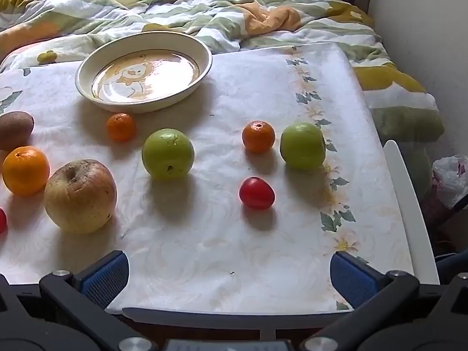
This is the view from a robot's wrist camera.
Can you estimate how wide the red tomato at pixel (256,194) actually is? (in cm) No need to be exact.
I'd put it at 3 centimetres.
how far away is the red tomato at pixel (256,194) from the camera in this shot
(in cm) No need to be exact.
Somewhere near 30 centimetres.
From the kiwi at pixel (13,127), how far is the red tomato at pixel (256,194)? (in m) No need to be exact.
Estimated: 0.32 metres.
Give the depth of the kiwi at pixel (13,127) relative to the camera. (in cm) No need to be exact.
Roughly 34 centimetres from the viewpoint.
